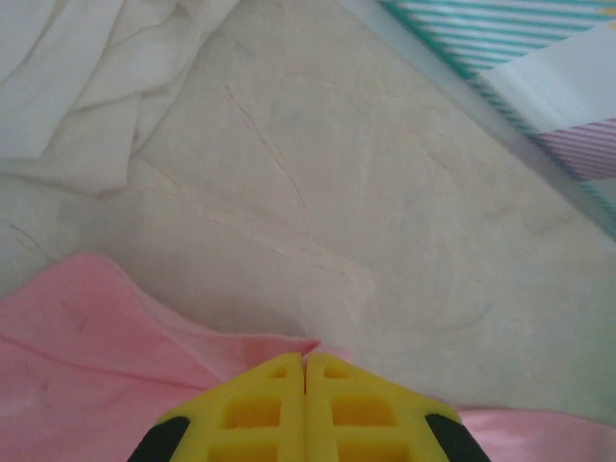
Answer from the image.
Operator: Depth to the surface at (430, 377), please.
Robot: I'd estimate 26.5 centimeters.
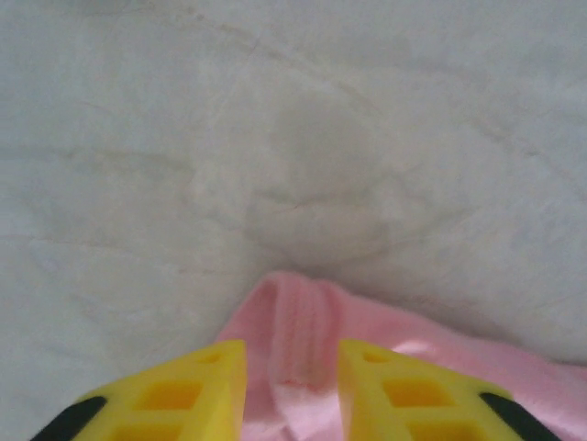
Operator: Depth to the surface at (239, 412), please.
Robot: I'd estimate 8.3 centimeters.
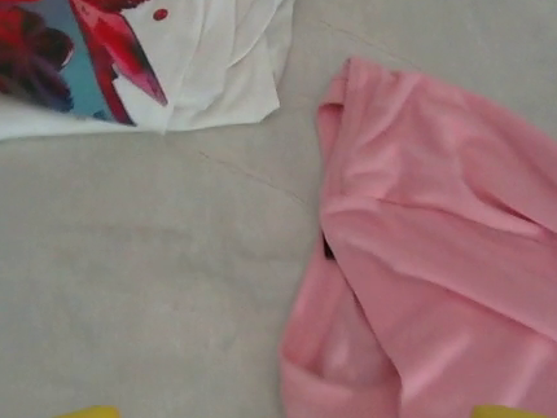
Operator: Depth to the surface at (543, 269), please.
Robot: I'd estimate 26.5 centimeters.
